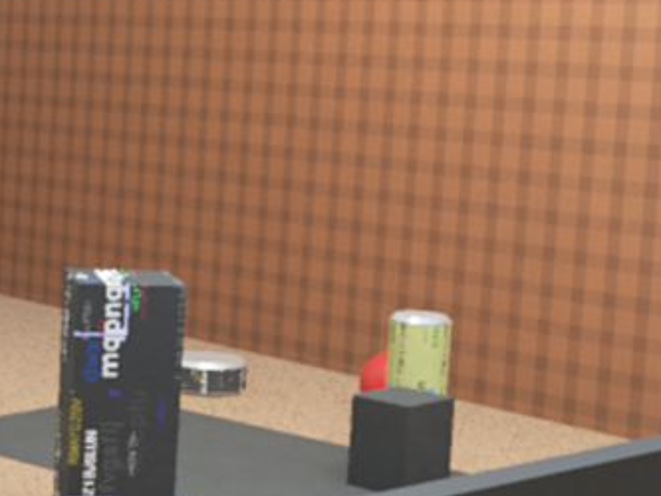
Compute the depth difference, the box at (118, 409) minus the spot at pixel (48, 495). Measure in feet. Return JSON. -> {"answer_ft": -0.6}
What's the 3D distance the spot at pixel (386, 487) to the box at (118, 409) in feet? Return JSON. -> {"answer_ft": 1.1}
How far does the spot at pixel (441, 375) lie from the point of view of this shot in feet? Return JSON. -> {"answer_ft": 4.8}
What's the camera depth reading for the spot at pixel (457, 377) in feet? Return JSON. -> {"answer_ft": 6.2}
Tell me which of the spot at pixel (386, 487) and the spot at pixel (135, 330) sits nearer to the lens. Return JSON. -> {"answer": "spot at pixel (135, 330)"}
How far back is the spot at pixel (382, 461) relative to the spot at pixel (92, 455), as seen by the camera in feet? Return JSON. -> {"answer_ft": 0.9}
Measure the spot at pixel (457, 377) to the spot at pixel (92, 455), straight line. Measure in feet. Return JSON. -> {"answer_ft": 2.7}
